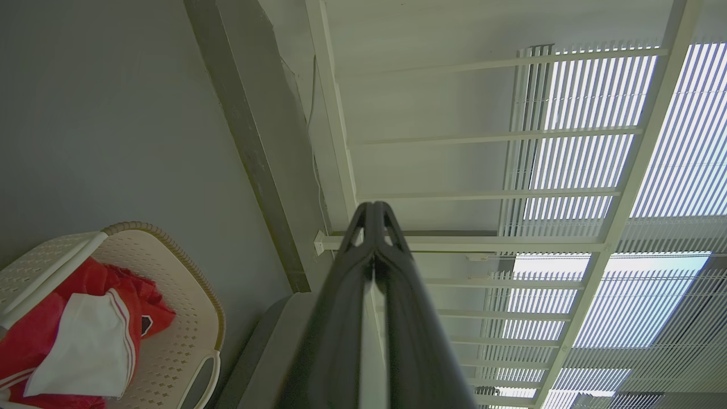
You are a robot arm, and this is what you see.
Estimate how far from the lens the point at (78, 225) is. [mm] 379 mm
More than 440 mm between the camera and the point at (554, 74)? yes
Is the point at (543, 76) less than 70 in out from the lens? yes
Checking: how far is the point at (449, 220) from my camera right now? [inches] 41.1 in
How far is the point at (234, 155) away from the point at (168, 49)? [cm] 27.4 cm
